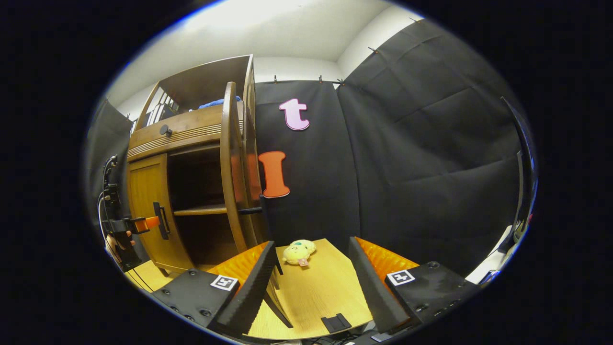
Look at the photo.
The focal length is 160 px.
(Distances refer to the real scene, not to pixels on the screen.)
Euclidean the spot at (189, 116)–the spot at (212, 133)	6 in
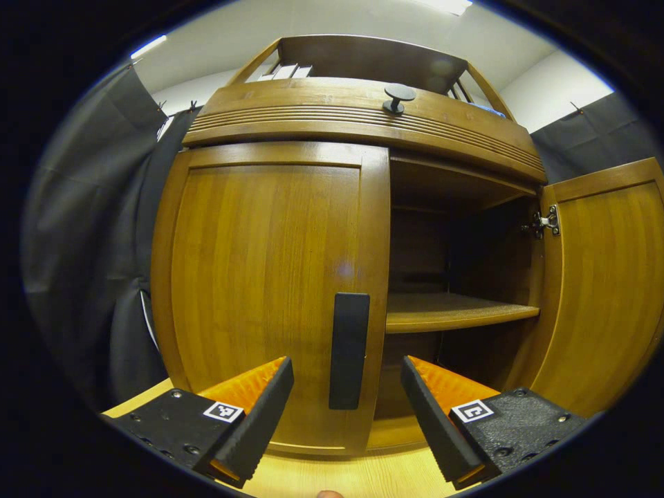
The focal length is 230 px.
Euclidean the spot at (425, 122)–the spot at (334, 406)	16 in
